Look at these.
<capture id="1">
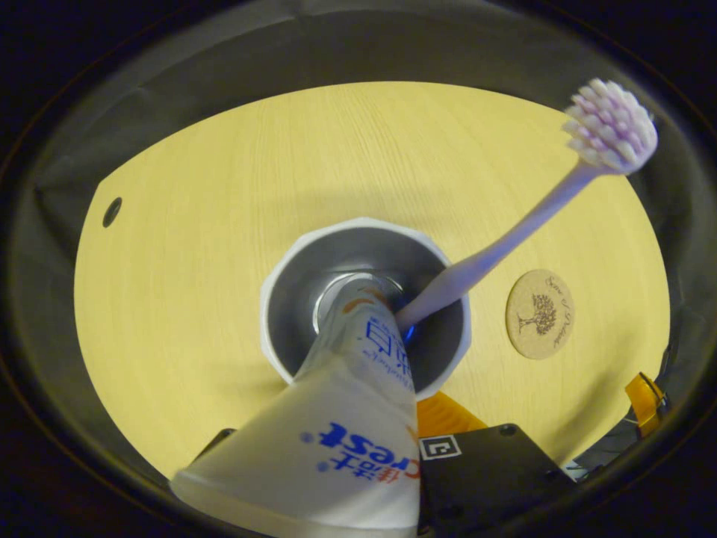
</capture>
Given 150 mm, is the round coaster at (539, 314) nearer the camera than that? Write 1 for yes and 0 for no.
0
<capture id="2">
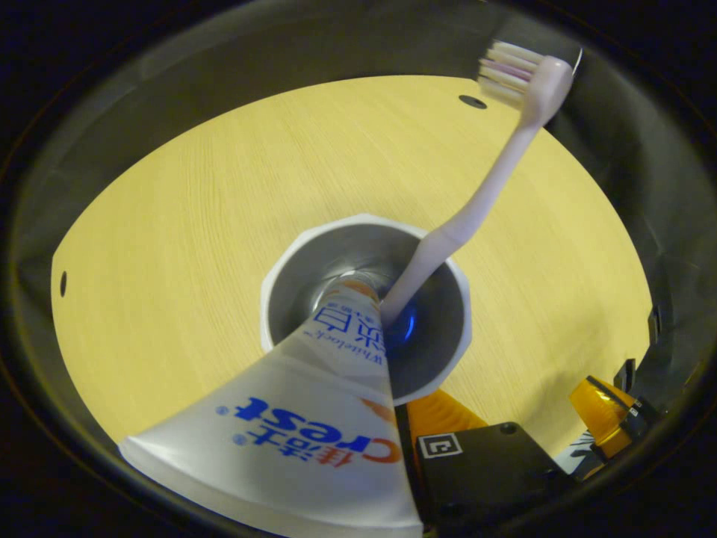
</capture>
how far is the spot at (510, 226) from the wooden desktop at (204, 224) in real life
333 mm
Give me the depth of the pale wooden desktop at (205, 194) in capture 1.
222 mm
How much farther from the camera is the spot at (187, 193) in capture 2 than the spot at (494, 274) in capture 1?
30 mm
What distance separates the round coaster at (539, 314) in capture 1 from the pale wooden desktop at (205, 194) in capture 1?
389 mm
